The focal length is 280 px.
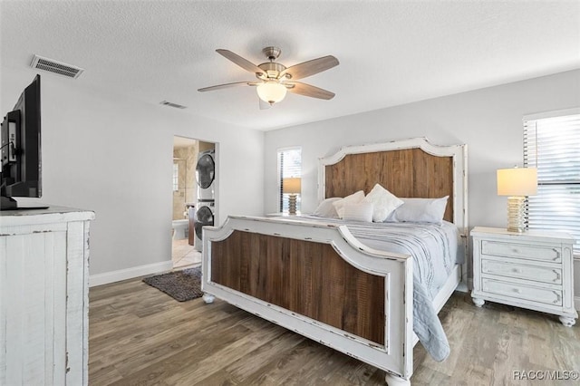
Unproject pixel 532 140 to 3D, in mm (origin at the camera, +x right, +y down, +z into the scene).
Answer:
(2666, -573, 3100)

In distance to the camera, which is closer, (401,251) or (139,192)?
(401,251)

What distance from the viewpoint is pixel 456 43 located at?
235cm

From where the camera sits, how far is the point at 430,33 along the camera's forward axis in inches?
86.5

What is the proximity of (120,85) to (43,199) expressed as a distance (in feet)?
5.15

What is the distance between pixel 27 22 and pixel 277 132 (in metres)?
3.88

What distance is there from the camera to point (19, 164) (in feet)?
3.98

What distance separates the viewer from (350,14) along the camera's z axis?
1963mm

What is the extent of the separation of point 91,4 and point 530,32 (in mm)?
3171

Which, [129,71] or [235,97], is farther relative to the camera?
[235,97]

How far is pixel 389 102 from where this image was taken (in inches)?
154

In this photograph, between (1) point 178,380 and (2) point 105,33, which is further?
(2) point 105,33

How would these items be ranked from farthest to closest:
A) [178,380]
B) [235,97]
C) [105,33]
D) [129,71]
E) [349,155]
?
[349,155]
[235,97]
[129,71]
[105,33]
[178,380]

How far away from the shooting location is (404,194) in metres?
3.86

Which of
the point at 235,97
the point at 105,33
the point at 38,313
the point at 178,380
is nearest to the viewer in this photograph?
the point at 38,313

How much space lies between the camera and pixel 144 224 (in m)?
3.92

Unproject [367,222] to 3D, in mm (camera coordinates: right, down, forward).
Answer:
(923, 351, 3357)

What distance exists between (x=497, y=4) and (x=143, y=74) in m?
3.13

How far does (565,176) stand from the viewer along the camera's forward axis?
115 inches

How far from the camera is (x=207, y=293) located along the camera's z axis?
116 inches

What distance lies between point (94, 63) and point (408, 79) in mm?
3219

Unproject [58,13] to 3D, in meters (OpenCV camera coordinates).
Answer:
(-1.61, -1.25, 1.96)

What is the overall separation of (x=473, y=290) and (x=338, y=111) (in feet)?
9.63
